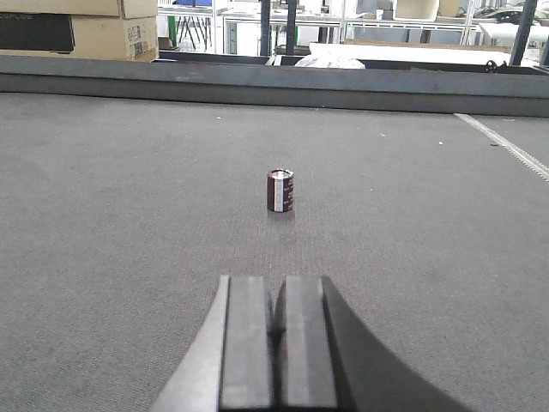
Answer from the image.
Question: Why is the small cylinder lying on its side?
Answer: It isn't lying on its side; it is standing upright.

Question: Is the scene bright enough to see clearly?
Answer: Yes, the scene is evenly and brightly lit.

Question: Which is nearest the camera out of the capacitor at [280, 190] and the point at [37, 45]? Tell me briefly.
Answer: The capacitor at [280, 190] is closer.

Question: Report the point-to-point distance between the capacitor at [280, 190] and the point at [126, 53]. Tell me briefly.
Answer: roughly 64.5 cm

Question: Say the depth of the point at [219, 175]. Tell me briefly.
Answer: It's 56.9 cm away.

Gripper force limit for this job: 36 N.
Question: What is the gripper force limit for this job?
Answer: The gripper force limit is 36 N.

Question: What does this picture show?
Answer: A small dark cylinder with a pale top stands on a grey surface in front of a gripper, with cardboard boxes and workshop furniture in the background.

